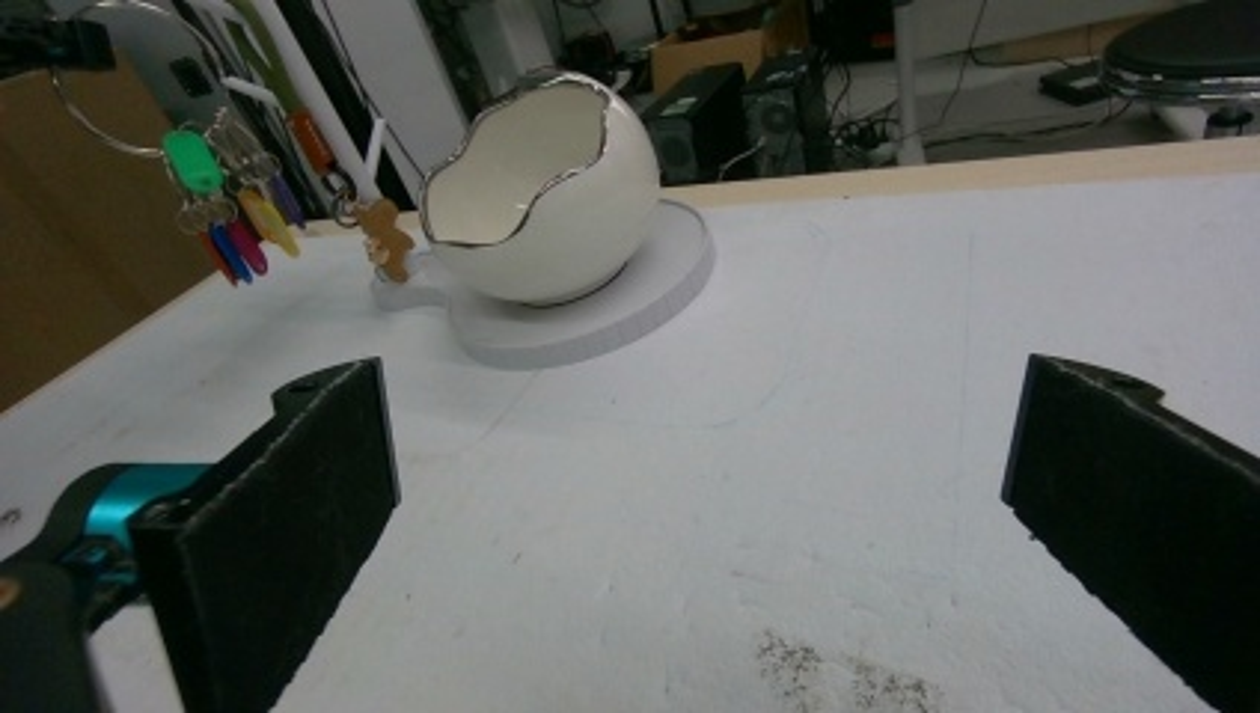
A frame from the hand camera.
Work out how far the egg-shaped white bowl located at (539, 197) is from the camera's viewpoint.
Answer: 29.9 centimeters
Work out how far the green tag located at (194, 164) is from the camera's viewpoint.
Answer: 38.5 centimeters
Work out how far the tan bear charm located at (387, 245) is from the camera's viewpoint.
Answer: 43.0 centimeters
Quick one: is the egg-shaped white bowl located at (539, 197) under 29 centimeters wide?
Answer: yes
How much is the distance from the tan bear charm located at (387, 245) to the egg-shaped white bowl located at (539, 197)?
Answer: 17.7 centimeters
